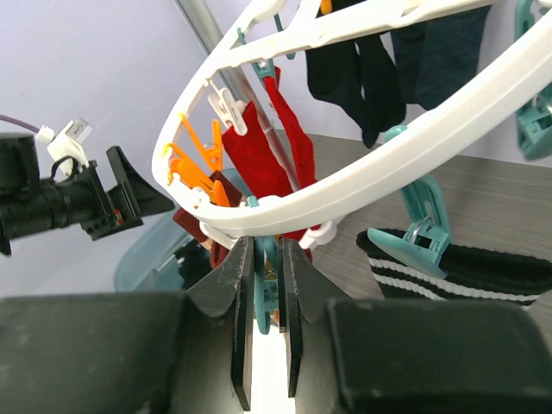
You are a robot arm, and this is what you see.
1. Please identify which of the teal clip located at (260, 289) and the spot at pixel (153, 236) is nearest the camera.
the teal clip located at (260, 289)
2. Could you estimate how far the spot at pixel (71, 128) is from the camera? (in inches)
18.0 inches
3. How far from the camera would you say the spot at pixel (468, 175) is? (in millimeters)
590 millimeters
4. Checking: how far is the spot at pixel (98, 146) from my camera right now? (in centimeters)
72.3 centimeters
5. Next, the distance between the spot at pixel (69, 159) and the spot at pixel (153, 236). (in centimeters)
34.0 centimeters
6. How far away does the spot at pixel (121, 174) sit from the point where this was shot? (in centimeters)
44.9 centimeters
